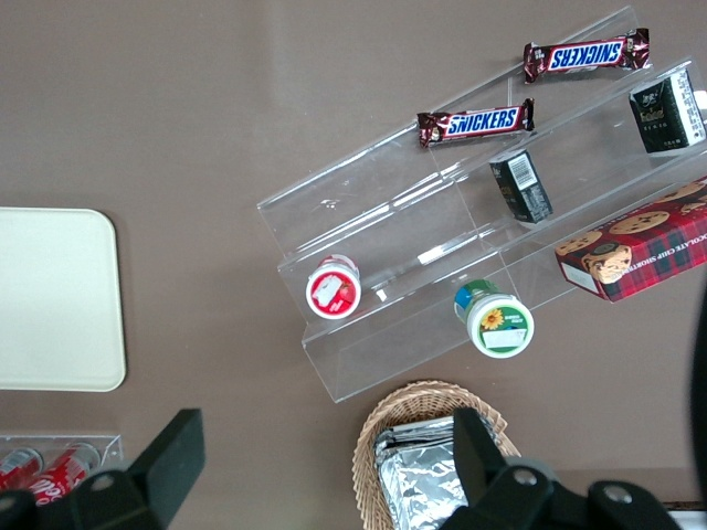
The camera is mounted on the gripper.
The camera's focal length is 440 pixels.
the surface at <408, 83> depth (from camera):
543 millimeters
measured depth of the surface at <428, 184>:
560 millimeters
farther item, the surface at <331, 485> vs the surface at <435, 181>:
the surface at <331, 485>
